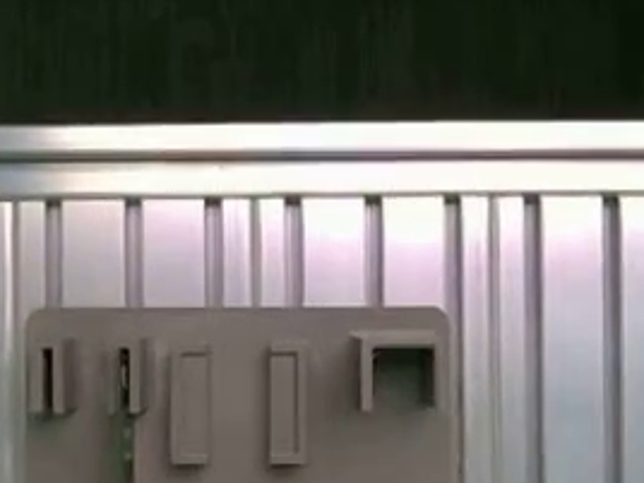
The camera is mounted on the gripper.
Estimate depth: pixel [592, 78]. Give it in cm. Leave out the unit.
132.6
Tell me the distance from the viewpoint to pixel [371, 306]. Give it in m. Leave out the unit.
0.475
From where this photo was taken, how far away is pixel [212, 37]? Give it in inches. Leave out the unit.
51.5
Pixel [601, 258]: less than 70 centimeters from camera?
Yes
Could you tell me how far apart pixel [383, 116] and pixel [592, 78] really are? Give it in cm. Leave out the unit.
28.9
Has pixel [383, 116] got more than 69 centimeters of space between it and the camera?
Yes
